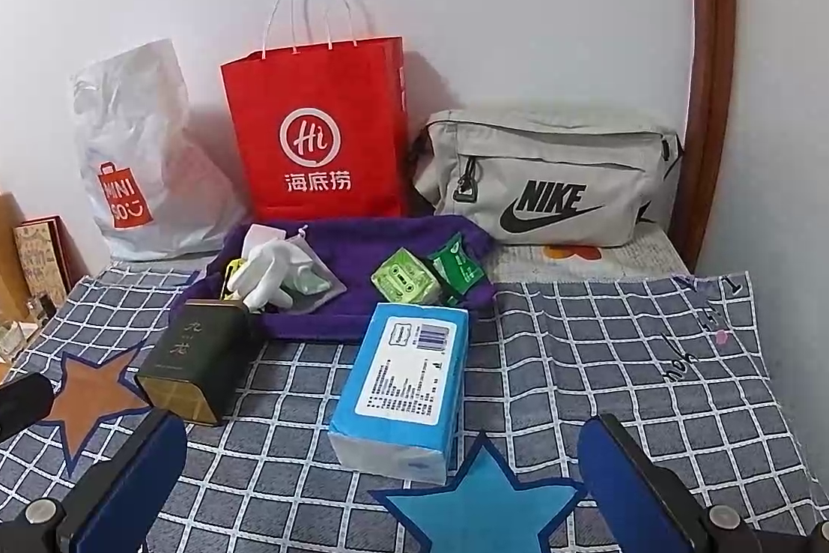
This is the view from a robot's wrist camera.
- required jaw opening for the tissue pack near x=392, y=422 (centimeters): 9.3
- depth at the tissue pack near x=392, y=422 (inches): 13.1
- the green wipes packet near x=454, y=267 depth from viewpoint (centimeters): 54.2
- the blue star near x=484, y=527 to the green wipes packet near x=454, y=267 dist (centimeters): 31.0
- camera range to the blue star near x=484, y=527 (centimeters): 30.5
